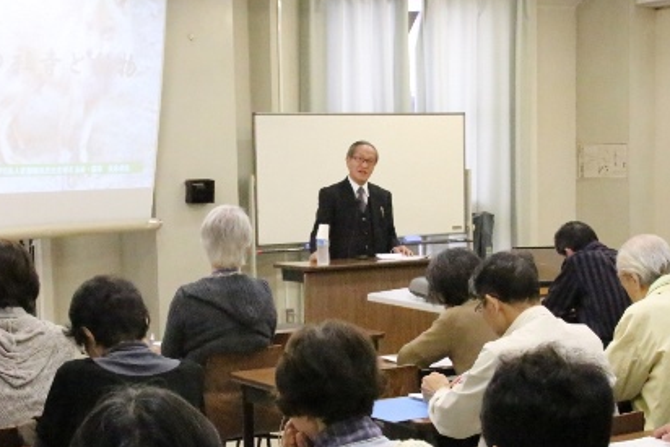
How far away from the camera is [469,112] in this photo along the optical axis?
32.1ft

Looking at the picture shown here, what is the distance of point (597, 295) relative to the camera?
17.9ft

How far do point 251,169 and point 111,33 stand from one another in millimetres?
1711

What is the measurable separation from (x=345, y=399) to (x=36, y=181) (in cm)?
525

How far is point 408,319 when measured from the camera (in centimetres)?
647

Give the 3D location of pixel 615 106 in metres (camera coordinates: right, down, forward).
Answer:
(2.47, -1.03, 10.28)

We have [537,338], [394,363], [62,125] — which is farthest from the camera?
[62,125]

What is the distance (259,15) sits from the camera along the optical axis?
874cm

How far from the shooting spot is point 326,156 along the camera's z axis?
861 centimetres

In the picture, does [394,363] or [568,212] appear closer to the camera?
[394,363]

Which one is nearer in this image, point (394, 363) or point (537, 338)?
point (537, 338)

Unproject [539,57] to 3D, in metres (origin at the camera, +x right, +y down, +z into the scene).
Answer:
(1.81, -1.47, 10.35)

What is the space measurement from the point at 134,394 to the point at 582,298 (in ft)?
13.9

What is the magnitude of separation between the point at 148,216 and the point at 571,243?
3.08 meters

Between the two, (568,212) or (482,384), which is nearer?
(482,384)

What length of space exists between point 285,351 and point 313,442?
211 millimetres

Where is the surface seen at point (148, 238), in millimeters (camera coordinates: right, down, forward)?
(-1290, 102, 8023)

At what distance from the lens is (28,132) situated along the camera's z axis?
23.6 ft

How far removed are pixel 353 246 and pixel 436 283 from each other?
3.26 meters

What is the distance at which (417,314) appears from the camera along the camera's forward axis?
6384mm

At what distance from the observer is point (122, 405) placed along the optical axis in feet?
4.92

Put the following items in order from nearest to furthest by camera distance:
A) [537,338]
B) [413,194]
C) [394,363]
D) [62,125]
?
[537,338], [394,363], [62,125], [413,194]

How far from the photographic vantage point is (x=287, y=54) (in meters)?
8.84
